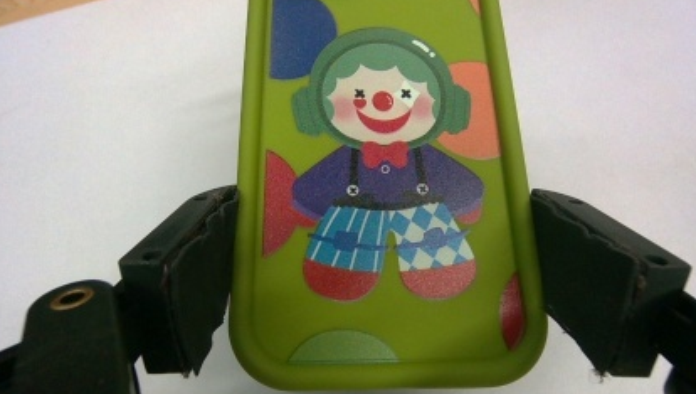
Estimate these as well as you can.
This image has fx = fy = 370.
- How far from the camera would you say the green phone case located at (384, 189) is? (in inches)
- Approximately 3.4 in.
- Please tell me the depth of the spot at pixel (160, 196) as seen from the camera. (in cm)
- Estimated at 19.3 cm.
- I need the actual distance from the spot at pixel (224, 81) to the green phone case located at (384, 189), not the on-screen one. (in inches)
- 7.3 in
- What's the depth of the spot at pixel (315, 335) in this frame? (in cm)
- Estimated at 7.8 cm.
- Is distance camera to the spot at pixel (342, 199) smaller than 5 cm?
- No
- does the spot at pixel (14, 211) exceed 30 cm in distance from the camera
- No
